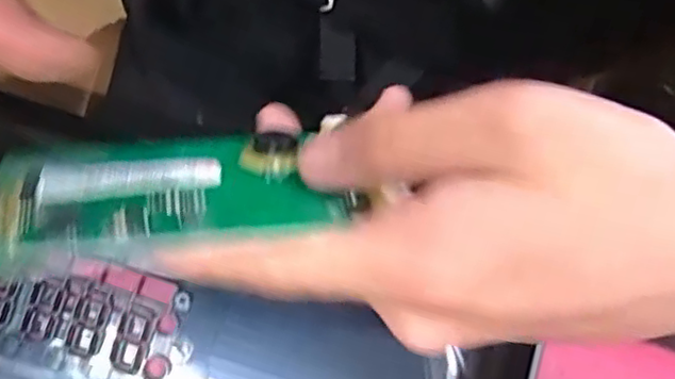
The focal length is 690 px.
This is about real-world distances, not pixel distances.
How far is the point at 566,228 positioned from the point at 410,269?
3.9 cm

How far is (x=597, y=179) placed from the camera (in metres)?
0.167

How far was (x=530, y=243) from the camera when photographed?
0.163m

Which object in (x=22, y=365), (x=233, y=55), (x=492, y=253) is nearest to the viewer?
(x=492, y=253)

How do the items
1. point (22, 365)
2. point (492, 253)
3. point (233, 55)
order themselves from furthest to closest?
point (233, 55) → point (22, 365) → point (492, 253)

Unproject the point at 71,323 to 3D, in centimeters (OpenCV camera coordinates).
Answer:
(-10.7, 5.4, 27.5)

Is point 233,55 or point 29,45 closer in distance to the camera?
point 29,45

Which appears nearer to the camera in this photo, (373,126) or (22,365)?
(373,126)

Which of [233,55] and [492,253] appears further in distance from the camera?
[233,55]

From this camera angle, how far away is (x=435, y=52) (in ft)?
1.442

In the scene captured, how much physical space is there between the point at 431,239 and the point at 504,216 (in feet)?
0.057

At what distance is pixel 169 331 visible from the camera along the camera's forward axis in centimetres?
27.5

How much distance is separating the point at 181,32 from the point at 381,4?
150 millimetres

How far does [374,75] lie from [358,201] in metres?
0.287

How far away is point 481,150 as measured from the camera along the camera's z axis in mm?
169

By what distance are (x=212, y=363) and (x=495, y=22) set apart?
253 mm

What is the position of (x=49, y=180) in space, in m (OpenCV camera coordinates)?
(-0.078, -0.002, 0.185)

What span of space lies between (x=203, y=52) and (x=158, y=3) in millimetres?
50

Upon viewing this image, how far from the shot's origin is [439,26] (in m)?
0.423

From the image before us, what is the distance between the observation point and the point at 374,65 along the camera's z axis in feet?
1.509

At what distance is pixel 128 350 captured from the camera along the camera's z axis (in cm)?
27.3

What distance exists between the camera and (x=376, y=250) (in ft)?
0.538

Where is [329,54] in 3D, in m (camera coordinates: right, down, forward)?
(-0.005, -0.086, 0.441)
